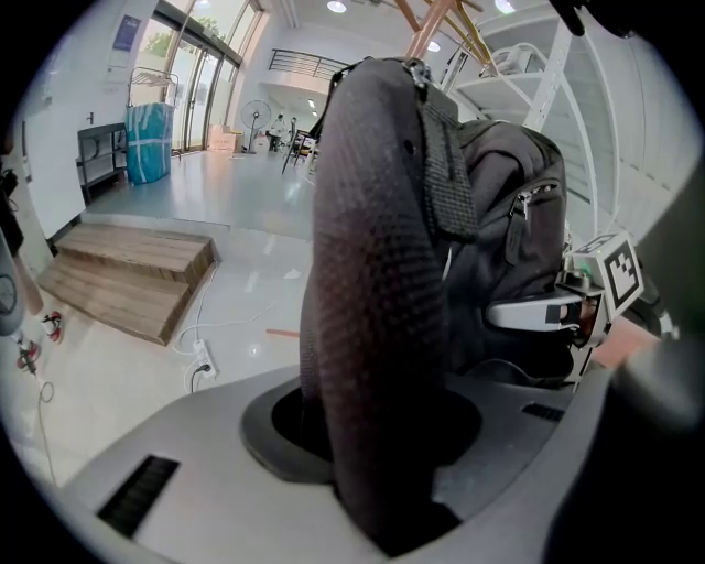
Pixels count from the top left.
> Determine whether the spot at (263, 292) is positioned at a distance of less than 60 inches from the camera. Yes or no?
Yes
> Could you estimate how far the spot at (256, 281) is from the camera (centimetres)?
97.8 centimetres
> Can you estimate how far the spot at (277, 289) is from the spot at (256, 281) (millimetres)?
150 millimetres
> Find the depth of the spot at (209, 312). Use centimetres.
71.0 centimetres
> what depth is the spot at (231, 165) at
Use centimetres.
197.3 centimetres
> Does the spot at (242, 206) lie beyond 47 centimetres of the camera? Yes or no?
Yes
